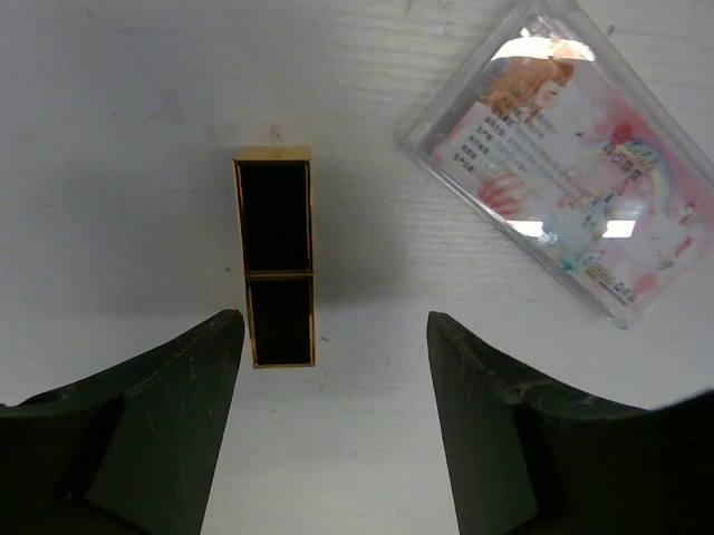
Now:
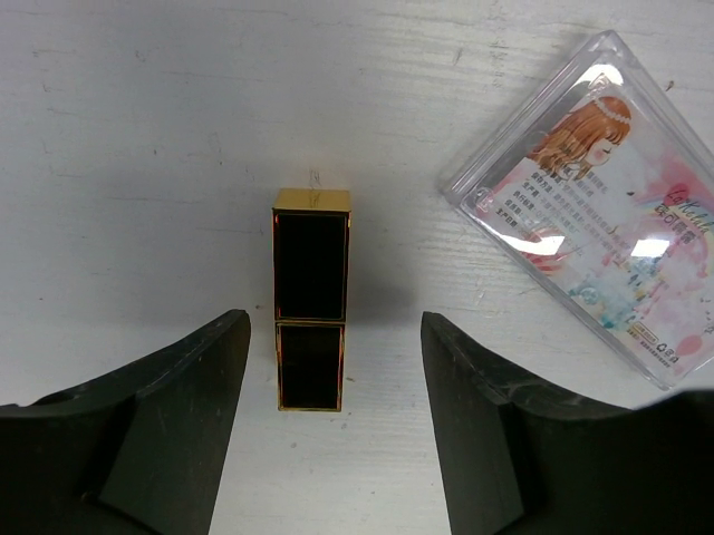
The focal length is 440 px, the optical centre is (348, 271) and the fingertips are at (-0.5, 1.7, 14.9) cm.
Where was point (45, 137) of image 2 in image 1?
out of view
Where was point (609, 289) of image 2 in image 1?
[566, 230]
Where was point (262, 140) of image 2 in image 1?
[221, 98]
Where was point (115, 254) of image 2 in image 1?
[81, 225]
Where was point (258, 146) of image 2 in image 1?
[217, 104]
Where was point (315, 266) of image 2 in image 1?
[280, 218]
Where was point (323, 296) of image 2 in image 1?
[289, 247]
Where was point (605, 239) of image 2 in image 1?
[558, 180]
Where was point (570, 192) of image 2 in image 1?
[522, 135]
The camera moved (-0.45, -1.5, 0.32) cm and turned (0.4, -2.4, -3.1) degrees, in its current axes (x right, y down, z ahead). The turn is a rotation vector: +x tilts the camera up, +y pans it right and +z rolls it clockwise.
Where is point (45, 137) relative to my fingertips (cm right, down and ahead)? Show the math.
Match in image 1: out of view, so can't triangulate
Depth: about 13.6 cm
Right of the camera = (x - centre x) * depth / focal length = (45 - 348) * 13.6 / 440 = -9.4 cm
Down from the camera = (y - centre y) * depth / focal length = (137 - 271) * 13.6 / 440 = -4.1 cm
Offset = (right, down, depth) - fingertips = (-9.4, -4.1, 13.6) - (-0.5, 1.7, 14.9) = (-8.9, -5.8, -1.3) cm
Is that point where the fingertips would close? no
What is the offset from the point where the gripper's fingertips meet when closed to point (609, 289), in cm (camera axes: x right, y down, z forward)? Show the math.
Match in image 1: (566, 230)
Lens distortion: small
Corrected for the turn = (566, 230) rotated by (-0.4, 2.4, 3.1) degrees = (591, 245)
Parallax in y = 245 - 289 = -44 px
Pixels from centre = 245 - 271 = -26 px
Depth = (focal length * move down - pixels from centre * move ahead) / parallax = (440 * (-1.5) - (-26) * 0.32) / (-44) = (-660 - (-8.32)) / (-44) = -651.68 / (-44) = 14.8 cm
Right of the camera = (x - centre x) * depth / focal length = (609 - 348) * 14.8 / 440 = 8.8 cm
Down from the camera = (y - centre y) * depth / focal length = (289 - 271) * 14.8 / 440 = 0.6 cm
Offset = (right, down, depth) - fingertips = (8.8, 0.6, 14.8) - (-0.5, 1.7, 14.9) = (9.3, -1.1, -0.1) cm
Is that point where the fingertips would close? no
